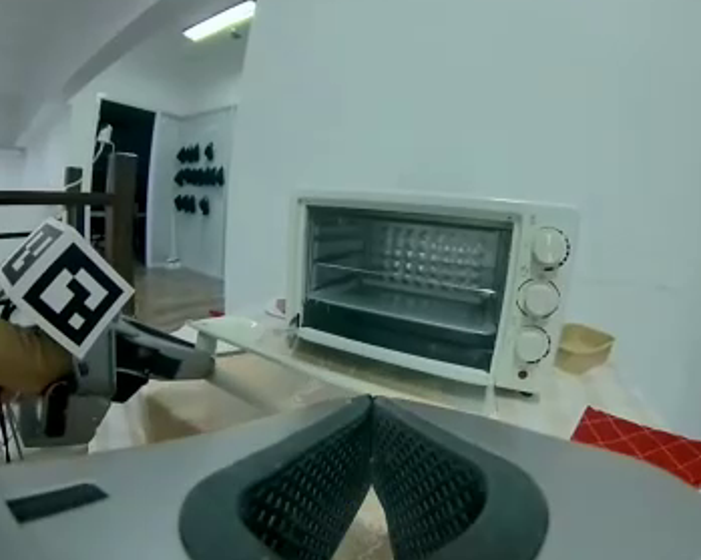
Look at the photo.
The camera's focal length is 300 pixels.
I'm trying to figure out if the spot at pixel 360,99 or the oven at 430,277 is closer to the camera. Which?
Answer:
Looks like the oven at 430,277.
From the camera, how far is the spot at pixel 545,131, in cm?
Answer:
It's roughly 57.3 centimetres from the lens.
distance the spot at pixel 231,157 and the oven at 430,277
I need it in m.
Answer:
Straight line: 0.852 metres.
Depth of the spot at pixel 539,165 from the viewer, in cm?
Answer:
Roughly 59.5 centimetres.
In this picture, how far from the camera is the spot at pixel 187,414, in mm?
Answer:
325 millimetres from the camera.
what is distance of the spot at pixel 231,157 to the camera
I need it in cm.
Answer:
I'd estimate 103.4 centimetres.
